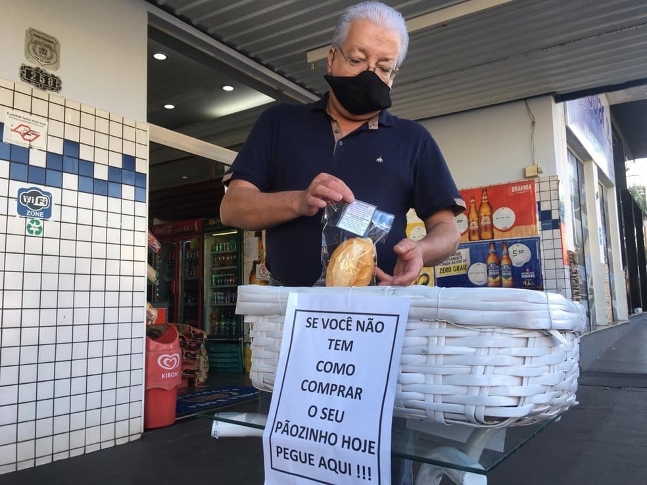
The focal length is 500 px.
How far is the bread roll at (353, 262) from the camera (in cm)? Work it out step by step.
Edge pixels: (326, 267), (375, 267)
True size ≈ 9.4 cm
Size in the image = 375 − 326 = 49 px
Depth = focal length × true size ÷ size in the image = 500 × 9.4 ÷ 49 = 95.9 cm
